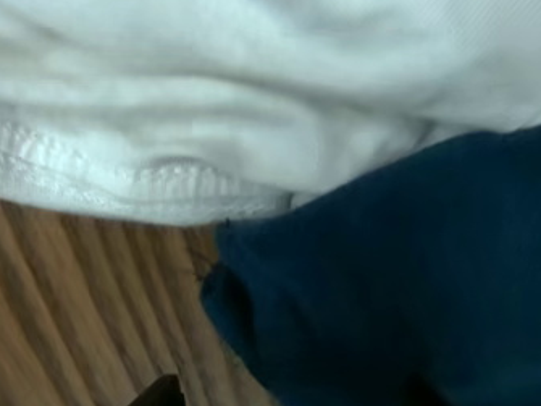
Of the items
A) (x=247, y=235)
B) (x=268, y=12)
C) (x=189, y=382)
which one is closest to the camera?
(x=268, y=12)

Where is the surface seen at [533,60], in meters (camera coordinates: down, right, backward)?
(-0.020, 0.037, -0.073)

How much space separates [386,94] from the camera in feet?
0.259

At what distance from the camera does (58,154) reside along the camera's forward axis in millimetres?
94

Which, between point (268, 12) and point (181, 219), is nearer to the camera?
point (268, 12)

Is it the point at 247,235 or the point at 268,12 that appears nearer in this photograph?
the point at 268,12

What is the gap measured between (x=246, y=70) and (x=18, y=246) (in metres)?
0.065

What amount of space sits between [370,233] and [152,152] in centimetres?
4.1

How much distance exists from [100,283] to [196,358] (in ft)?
0.089

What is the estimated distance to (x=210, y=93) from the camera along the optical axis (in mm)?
86

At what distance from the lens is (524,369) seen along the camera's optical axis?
0.330 ft

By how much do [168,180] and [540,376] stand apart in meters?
0.082

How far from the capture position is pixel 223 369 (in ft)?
0.397

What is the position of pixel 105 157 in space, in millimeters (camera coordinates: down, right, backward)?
(-8, -29, -94)

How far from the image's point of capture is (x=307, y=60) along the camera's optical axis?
0.258 ft

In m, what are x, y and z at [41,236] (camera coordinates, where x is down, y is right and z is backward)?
(0.007, -0.047, -0.111)

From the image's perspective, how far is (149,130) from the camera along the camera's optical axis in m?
0.091

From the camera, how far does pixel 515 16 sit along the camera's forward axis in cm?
7.2

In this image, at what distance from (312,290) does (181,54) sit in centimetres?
4.8

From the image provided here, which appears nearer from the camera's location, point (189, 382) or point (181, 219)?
point (181, 219)

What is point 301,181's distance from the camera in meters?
0.090

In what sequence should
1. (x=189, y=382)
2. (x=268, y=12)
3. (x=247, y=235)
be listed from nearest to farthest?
1. (x=268, y=12)
2. (x=247, y=235)
3. (x=189, y=382)
